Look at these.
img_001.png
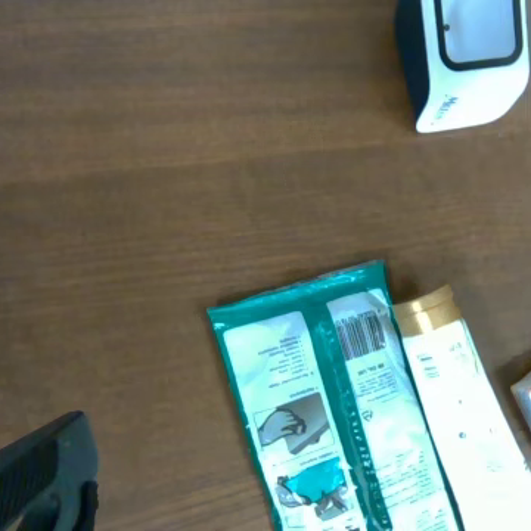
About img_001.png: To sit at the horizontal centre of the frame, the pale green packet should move left.
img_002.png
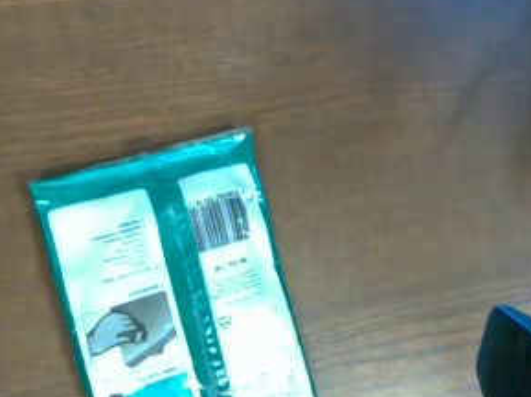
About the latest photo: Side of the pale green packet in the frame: left.
